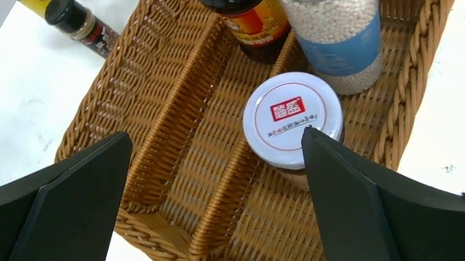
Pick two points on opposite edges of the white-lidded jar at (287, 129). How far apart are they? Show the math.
Real size ≈ 6.2 cm
Opposite edges: (266, 162), (321, 79)
Size in pixels = √((321 - 266)² + (162 - 79)²) = 100 px
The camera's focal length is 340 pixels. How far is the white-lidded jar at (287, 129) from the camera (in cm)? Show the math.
Depth = focal length × real size / size in pixels = 340 × 6.2 / 100 = 21.1 cm
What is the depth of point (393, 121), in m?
0.221
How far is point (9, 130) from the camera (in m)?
0.488
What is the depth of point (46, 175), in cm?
9.3
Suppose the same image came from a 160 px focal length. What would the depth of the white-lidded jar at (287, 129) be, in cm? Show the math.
Depth = focal length × real size / size in pixels = 160 × 6.2 / 100 = 9.9 cm
